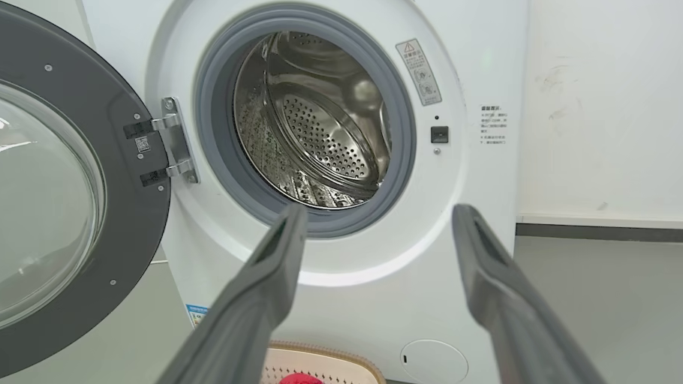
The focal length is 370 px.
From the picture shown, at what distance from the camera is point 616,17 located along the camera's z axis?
79.2cm

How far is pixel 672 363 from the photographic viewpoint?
0.623 m

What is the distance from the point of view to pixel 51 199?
0.487m

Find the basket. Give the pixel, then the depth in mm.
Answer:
(323, 362), 600 mm

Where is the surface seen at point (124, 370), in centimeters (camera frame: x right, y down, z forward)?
(-47.2, 38.9, 83.0)

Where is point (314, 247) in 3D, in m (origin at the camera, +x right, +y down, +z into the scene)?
(-0.043, 0.089, 0.609)

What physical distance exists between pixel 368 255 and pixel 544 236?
2.450ft

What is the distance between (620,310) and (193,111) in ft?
3.108

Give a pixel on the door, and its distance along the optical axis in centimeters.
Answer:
[127, 176], 54.9 centimeters

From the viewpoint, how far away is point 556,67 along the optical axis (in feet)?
2.871

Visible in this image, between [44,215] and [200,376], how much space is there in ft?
1.800

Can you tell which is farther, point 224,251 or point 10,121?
point 224,251

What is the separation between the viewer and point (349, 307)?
615 mm

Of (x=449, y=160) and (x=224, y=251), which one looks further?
(x=224, y=251)

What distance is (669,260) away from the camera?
0.877 m

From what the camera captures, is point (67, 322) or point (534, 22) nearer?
point (67, 322)

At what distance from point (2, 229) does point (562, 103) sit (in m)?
1.104

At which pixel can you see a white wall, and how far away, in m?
[645, 78], 0.816 m

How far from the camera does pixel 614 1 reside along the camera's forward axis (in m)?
0.781

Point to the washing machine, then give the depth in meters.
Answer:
(346, 289), 0.601 meters

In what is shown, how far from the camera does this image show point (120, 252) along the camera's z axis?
0.563m
